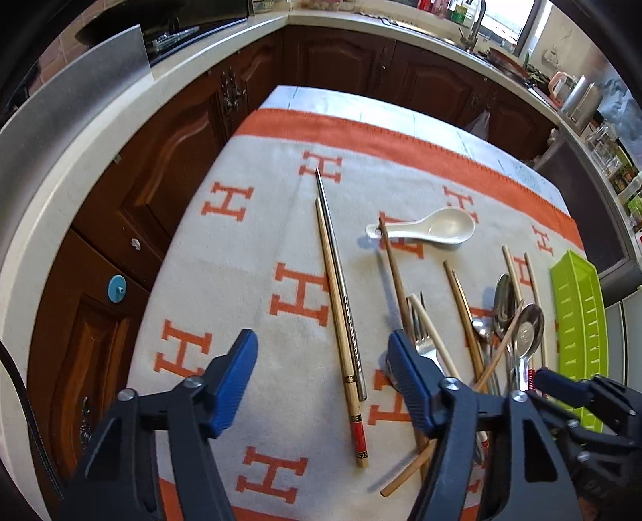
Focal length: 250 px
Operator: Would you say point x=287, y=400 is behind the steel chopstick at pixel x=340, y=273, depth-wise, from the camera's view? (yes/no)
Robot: no
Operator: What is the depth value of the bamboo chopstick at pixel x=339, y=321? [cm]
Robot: about 18.8 cm
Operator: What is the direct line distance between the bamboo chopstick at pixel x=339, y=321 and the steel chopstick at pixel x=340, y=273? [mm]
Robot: about 41 mm
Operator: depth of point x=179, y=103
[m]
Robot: about 0.260 m
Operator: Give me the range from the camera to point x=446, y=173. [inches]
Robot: about 11.1 in
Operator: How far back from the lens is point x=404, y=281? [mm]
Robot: about 211 mm
